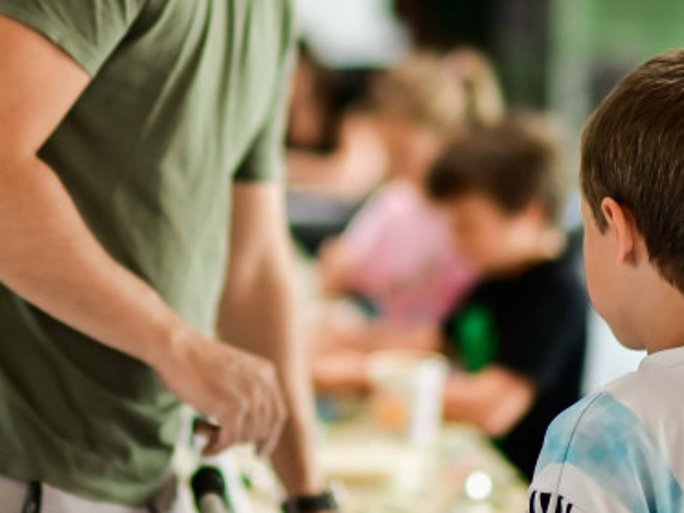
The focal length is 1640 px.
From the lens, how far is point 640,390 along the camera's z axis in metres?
1.08

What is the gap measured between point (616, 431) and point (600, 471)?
3 centimetres

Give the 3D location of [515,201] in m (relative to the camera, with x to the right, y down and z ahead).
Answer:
(0.31, -0.10, 2.96)

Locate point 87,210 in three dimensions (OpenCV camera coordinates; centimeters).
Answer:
(-22, -4, 139)

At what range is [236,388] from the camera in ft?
4.31

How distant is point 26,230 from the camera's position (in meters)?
1.27

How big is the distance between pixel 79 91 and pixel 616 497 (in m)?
0.54

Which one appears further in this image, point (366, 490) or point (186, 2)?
point (366, 490)

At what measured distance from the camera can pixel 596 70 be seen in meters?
9.65

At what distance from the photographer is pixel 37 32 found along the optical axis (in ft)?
4.13

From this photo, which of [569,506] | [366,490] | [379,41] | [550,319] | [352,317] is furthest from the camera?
[379,41]

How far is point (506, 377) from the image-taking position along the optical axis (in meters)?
2.75

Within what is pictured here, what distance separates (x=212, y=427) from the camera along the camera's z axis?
1.40 meters

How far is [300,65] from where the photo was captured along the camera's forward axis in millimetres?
6592

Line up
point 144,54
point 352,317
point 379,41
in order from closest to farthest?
point 144,54
point 352,317
point 379,41

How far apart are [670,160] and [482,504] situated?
0.96m

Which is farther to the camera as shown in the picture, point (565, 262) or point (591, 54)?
point (591, 54)

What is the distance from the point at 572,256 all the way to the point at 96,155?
1642 millimetres

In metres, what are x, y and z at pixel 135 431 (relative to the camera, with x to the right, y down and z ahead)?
(-0.18, 0.15, 1.45)

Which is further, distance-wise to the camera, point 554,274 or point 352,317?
point 352,317

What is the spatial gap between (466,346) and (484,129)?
42cm

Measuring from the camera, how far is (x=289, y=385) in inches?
66.9

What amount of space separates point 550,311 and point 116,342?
5.07ft
